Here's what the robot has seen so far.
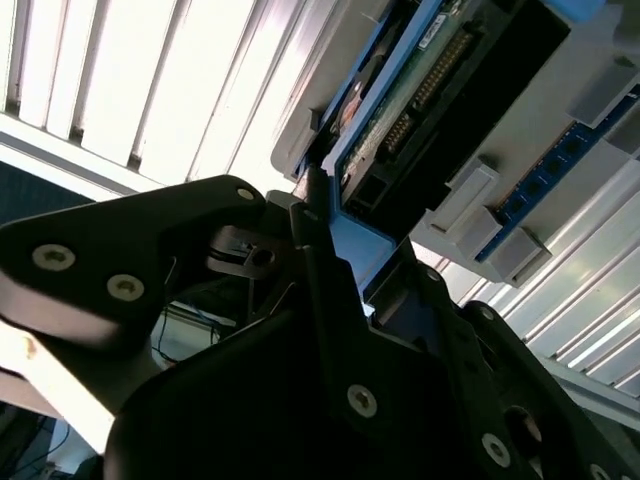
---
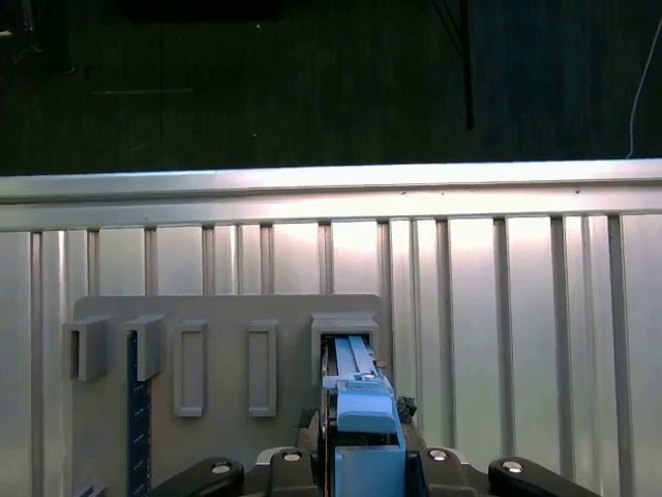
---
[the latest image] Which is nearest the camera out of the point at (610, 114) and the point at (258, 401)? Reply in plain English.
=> I'd say the point at (258, 401).
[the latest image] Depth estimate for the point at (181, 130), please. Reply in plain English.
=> The point at (181, 130) sits about 42.3 in away.
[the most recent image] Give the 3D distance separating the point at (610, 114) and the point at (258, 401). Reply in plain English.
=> roughly 49.6 in
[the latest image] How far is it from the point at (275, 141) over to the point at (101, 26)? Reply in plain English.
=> 22.0 in or so.
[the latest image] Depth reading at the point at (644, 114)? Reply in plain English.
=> 43.5 in, roughly.
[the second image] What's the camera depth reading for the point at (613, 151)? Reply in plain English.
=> It's roughly 43.1 in from the lens.
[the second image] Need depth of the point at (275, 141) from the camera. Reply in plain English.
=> 42.3 in.
